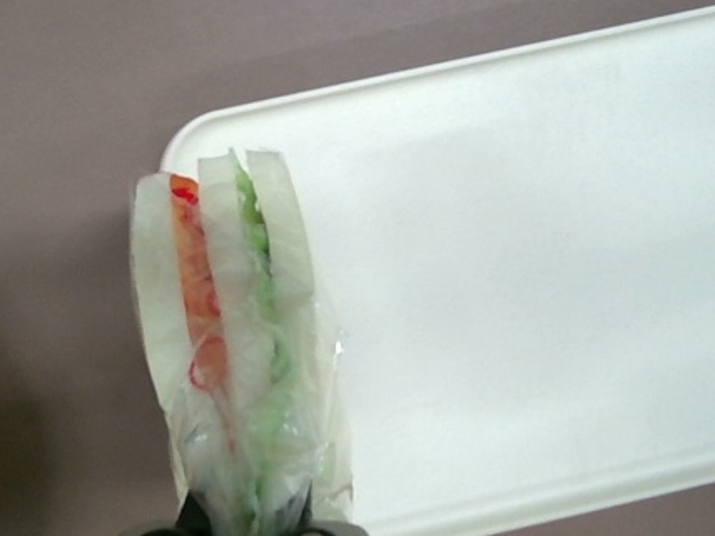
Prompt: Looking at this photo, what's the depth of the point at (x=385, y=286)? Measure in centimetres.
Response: 34.3 centimetres.

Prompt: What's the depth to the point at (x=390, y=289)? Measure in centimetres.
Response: 34.4 centimetres.

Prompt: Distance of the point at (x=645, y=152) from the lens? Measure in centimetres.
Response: 34.4 centimetres.

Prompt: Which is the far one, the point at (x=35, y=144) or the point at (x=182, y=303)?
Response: The point at (x=35, y=144).

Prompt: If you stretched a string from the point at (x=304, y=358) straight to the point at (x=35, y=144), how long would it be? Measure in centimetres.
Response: 23.2 centimetres.

